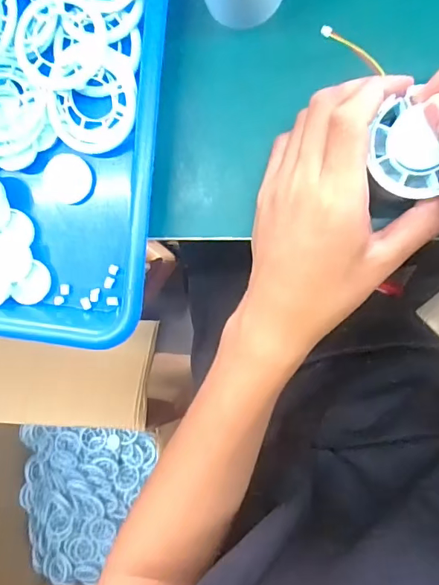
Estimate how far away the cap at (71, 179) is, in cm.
30.9
